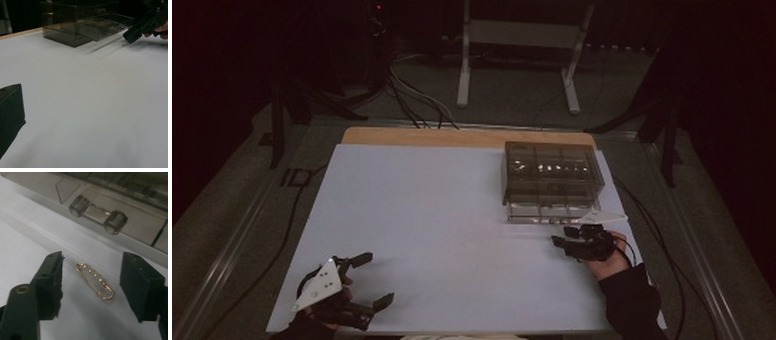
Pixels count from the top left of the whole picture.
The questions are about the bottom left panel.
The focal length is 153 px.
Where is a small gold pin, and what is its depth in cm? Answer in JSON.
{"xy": [95, 281], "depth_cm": 12.1}
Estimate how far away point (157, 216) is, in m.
0.07
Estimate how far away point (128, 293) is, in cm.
8.5
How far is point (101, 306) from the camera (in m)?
0.11
